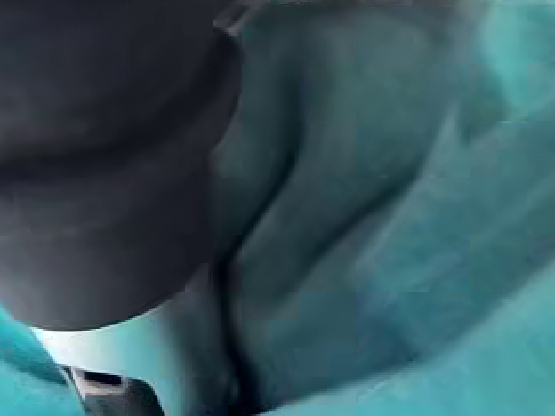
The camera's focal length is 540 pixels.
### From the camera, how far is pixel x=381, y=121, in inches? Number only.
3.3

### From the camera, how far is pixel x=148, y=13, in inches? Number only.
2.0

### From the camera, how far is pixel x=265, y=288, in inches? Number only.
3.4

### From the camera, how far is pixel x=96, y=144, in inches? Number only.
2.3

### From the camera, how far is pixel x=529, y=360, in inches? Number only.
2.7

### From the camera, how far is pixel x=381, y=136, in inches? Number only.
3.3

